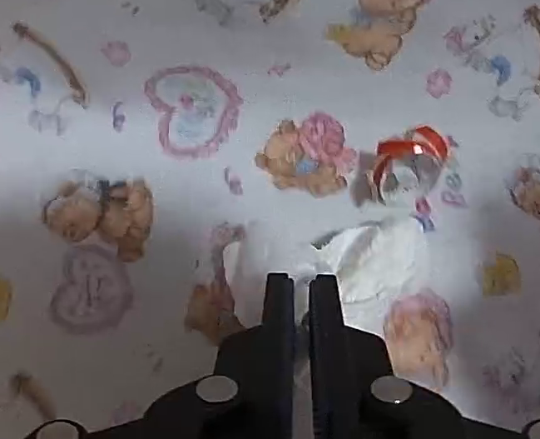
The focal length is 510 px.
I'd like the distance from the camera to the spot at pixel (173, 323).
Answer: 145 millimetres
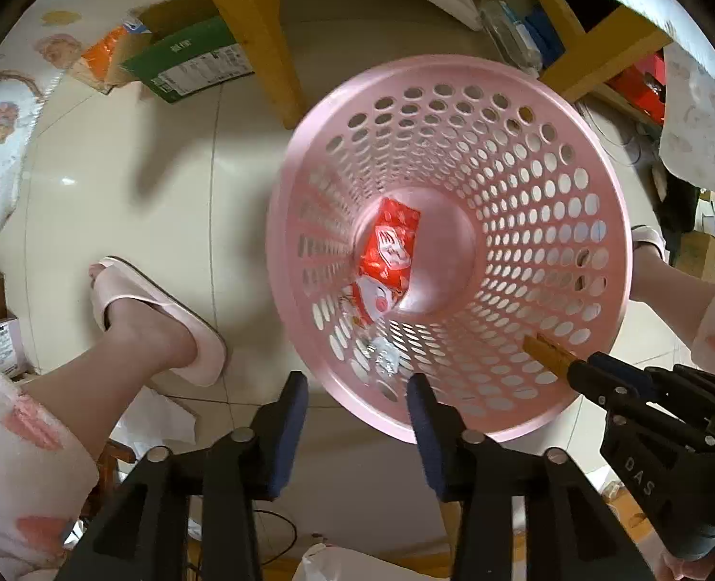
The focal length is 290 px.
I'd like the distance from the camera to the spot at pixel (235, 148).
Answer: 335 millimetres
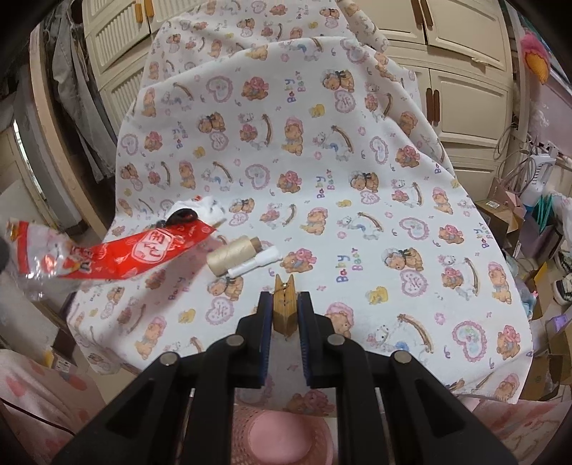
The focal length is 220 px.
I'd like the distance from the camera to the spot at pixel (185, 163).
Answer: 282 millimetres
